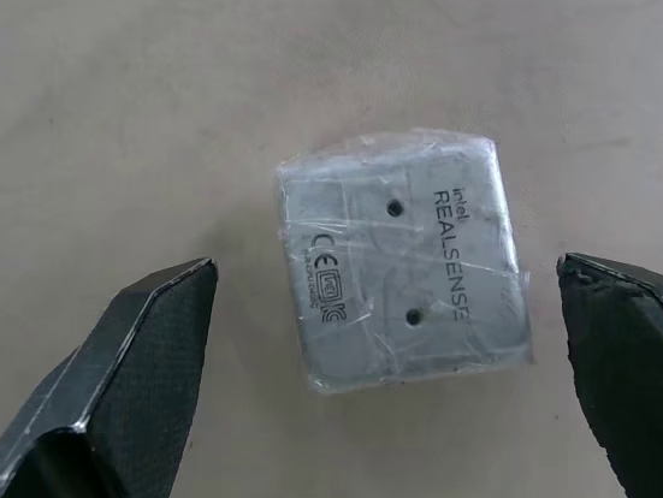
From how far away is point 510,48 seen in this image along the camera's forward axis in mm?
118

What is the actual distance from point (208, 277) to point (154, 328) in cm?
2.4

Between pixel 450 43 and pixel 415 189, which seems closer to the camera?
pixel 415 189

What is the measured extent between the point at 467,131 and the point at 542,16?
3.8 centimetres

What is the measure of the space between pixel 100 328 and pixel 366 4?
98 mm

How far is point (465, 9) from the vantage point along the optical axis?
11.9cm

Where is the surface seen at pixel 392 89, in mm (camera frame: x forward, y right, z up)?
(116, 15, 39)

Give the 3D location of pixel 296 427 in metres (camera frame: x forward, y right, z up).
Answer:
(0.090, -0.007, -0.034)

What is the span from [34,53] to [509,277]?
0.12 m

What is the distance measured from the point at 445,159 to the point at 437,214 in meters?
0.01

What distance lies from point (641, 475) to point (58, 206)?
125 millimetres

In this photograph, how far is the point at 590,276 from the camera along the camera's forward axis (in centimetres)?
8.3

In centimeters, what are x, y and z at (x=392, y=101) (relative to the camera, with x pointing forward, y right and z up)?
(11.6, 1.5, 3.6)

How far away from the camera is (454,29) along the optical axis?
118 mm

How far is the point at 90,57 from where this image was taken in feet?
0.38

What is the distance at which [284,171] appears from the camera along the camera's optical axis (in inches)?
3.58

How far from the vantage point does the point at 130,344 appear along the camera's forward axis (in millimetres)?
66

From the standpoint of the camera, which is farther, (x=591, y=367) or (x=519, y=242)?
(x=519, y=242)

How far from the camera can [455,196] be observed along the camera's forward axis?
88 mm

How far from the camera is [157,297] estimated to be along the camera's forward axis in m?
0.08

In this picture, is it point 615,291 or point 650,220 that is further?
point 650,220
